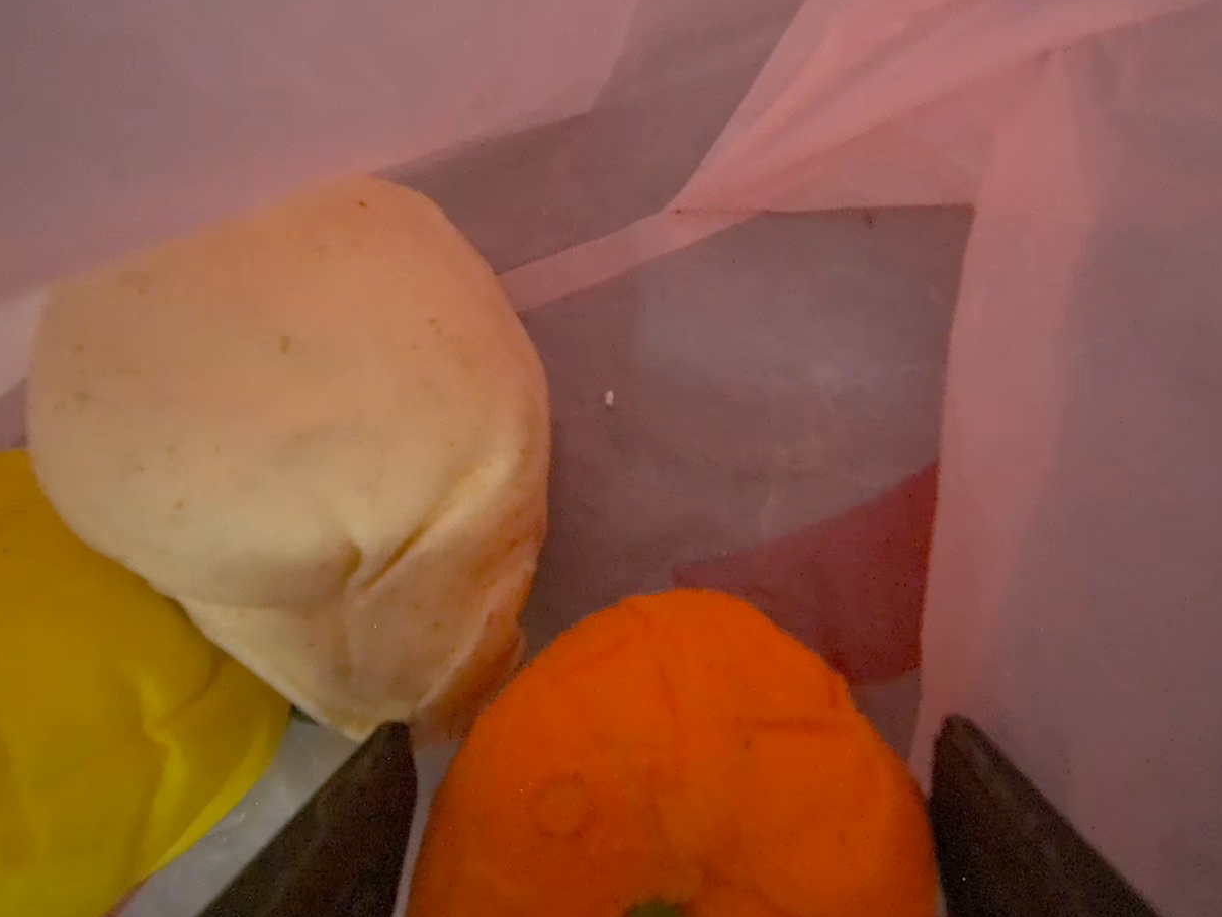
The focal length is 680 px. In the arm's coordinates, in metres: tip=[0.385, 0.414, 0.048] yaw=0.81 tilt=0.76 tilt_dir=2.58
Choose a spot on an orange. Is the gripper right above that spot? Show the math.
Orange: pixel (669, 826)
Spot straight below the gripper: (655, 766)
Offset right in the image ~ 0.005 m
Offset up in the image ~ -0.002 m
Image right, in the arm's axes = (cos(yaw), sin(yaw)) = (cos(0.81), sin(0.81)) = (0.689, 0.724)
Image up, in the arm's axes = (-sin(yaw), cos(yaw)) = (-0.724, 0.689)
Move = offset right * image right + offset up * image up = 0.005 * (0.689, 0.724) + (-0.002) * (-0.724, 0.689) = (0.005, 0.002) m
Goal = tip + move = (0.385, 0.414) + (0.005, 0.002) = (0.390, 0.416) m
Distance to move = sqrt(0.005**2 + 0.002**2) = 0.005 m
Lined up (within 0.02 m)? 0.005 < 0.02, so yes
